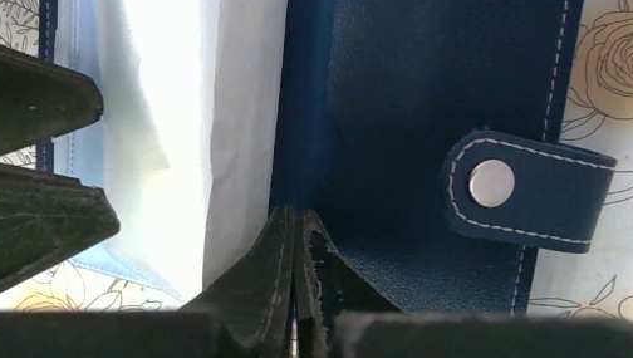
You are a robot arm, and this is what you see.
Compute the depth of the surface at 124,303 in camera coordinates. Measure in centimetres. About 18.5 cm.
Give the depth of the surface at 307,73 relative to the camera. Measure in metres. About 0.147 m.
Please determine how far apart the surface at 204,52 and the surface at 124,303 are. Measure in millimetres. About 101 mm.
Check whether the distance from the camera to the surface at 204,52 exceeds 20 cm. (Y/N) N.
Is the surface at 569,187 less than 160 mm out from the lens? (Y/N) Y.
